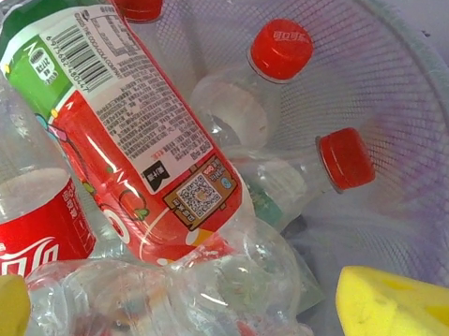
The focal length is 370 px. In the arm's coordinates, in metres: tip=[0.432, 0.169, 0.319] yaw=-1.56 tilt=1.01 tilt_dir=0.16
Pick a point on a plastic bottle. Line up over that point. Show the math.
Plastic bottle: pixel (138, 149)
Going straight down, the gripper lands at: (220, 316)
Error right in the image ≈ -0.021 m
Error up in the image ≈ 0.056 m
Image right, in the arm's axes = (cos(yaw), sin(yaw)) = (cos(-1.56), sin(-1.56)) = (0.011, -1.000)
Image up, in the arm's axes = (-sin(yaw), cos(yaw)) = (1.000, 0.011)
Move = error right × image right + error up × image up = -0.021 × (0.011, -1.000) + 0.056 × (1.000, 0.011) = (0.056, 0.022) m
Goal = tip + move = (0.432, 0.169) + (0.056, 0.022) = (0.488, 0.191) m
Distance to move = √(0.056² + 0.022²) = 0.060 m
Lined up before moving (within 0.02 m)? 0.060 ≥ 0.02, so no
